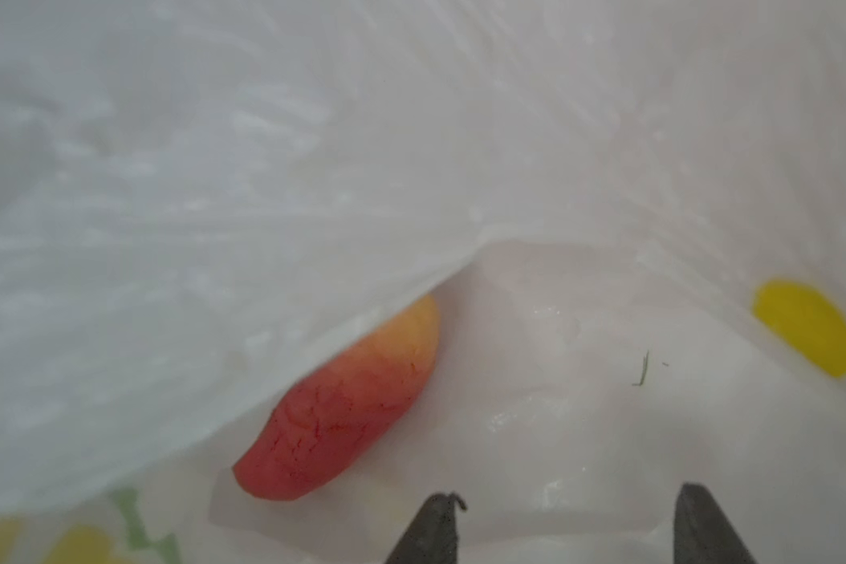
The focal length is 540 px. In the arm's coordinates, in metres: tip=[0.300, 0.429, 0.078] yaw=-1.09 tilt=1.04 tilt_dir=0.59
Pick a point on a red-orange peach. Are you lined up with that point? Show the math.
Red-orange peach: at (343, 412)
Going straight down, the gripper lands at: (564, 537)
Gap right in the picture ~ -0.062 m
Gap up in the picture ~ 0.028 m
Picture right, in the arm's axes = (cos(yaw), sin(yaw)) = (cos(-1.09), sin(-1.09)) = (0.462, -0.887)
Picture up, in the arm's axes = (-sin(yaw), cos(yaw)) = (0.887, 0.462)
Move = gap right * picture right + gap up * picture up = -0.062 * (0.462, -0.887) + 0.028 * (0.887, 0.462) = (-0.004, 0.068) m
Target = tip + move = (0.300, 0.429) + (-0.004, 0.068) = (0.296, 0.497) m
Distance to move = sqrt((-0.004)**2 + 0.068**2) = 0.068 m
Lined up (within 0.02 m)? 0.068 >= 0.02, so no
